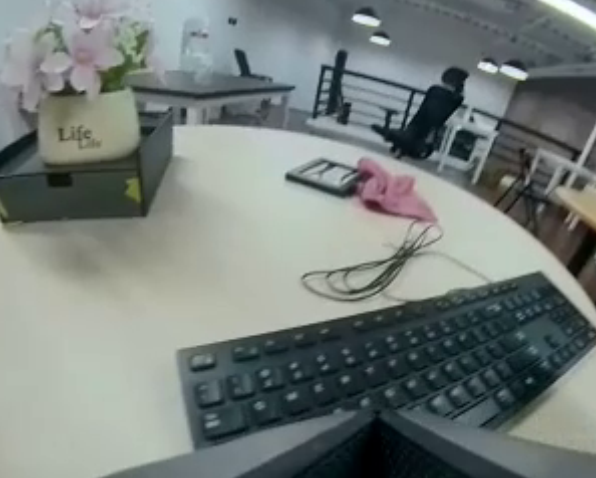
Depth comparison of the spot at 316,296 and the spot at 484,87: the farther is the spot at 484,87.
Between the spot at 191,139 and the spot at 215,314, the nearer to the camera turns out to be the spot at 215,314.
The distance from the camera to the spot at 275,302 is 264 mm.
